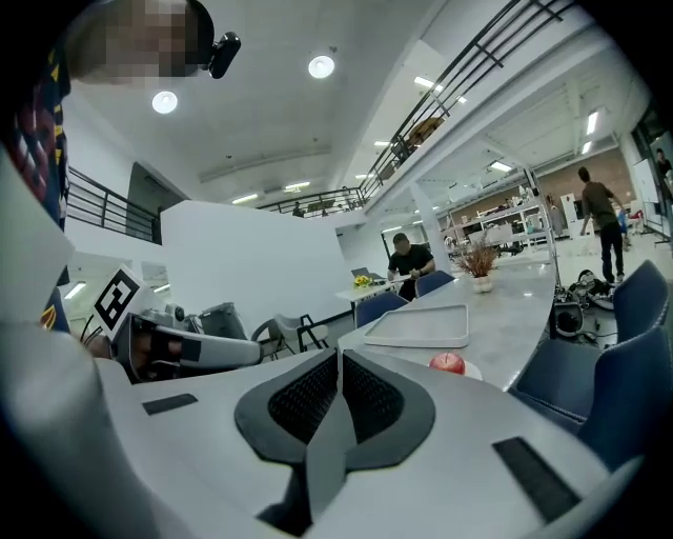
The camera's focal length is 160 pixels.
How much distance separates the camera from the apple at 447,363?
26.0 cm
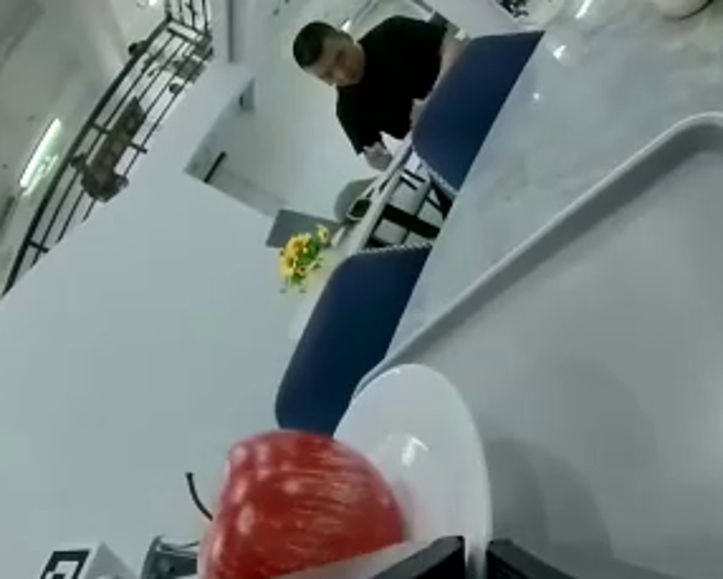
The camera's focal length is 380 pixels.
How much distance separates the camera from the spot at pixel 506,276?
24.4 cm
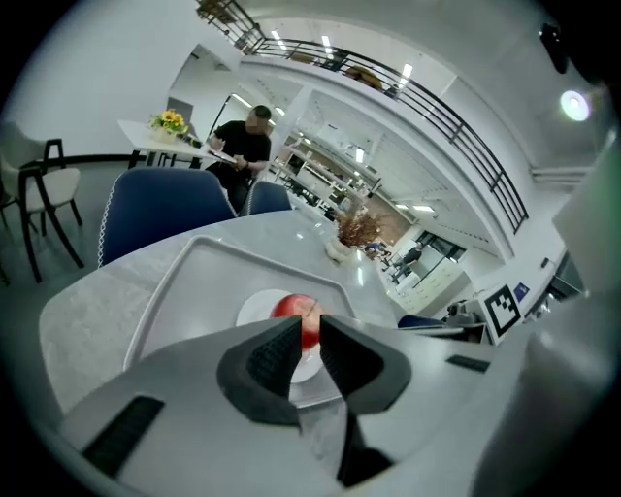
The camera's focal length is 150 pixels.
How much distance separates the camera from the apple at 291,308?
17.7 cm
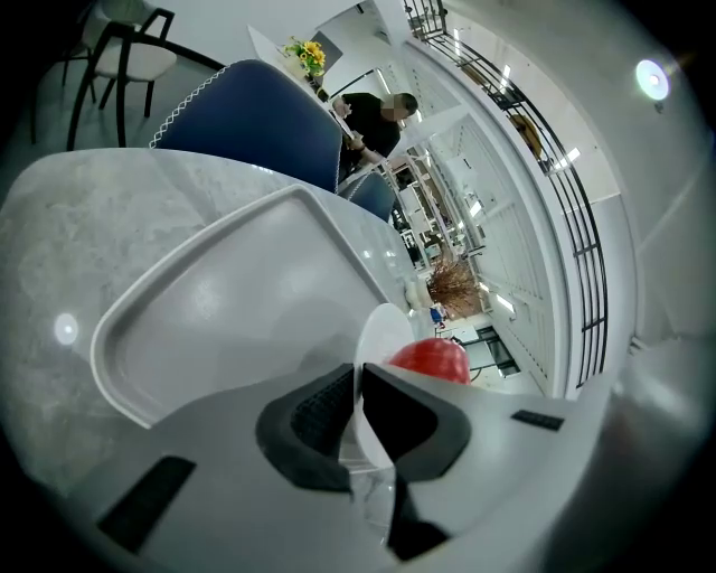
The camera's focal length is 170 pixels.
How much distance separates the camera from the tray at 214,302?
9.5 cm
